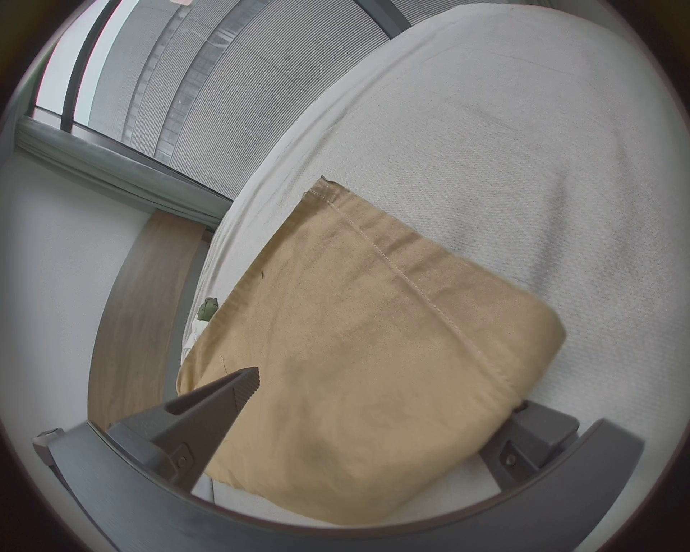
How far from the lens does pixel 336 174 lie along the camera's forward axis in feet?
0.615

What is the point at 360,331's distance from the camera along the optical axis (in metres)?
0.100

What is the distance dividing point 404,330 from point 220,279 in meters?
0.518

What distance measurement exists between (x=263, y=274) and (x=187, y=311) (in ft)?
3.394

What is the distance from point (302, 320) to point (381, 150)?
160mm

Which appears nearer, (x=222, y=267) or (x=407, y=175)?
(x=407, y=175)

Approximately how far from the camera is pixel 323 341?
10.9 cm

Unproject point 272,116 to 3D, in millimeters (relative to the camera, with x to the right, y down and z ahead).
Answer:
(-382, -850, 761)

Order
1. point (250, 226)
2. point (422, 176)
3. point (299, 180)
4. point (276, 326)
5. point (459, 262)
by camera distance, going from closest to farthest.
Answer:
point (459, 262), point (422, 176), point (276, 326), point (299, 180), point (250, 226)

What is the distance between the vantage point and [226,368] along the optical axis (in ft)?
0.627

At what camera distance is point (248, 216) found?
0.432 meters

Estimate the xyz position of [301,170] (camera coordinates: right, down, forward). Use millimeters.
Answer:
(-69, -173, 274)

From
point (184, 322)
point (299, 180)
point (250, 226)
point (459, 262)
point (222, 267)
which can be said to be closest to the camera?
point (459, 262)

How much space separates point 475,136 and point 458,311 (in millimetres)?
113

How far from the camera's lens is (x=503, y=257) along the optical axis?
64 mm

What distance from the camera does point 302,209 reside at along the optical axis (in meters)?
0.191

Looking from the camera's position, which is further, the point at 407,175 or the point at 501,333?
the point at 407,175

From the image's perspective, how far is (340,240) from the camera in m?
0.142

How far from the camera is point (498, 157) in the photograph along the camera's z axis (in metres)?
0.074

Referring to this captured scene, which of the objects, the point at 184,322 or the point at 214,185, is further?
the point at 214,185

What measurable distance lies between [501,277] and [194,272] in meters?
1.362

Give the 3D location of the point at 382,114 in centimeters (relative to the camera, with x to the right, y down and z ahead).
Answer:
(4.4, -18.8, 17.2)

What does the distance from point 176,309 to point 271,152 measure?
95.9 centimetres
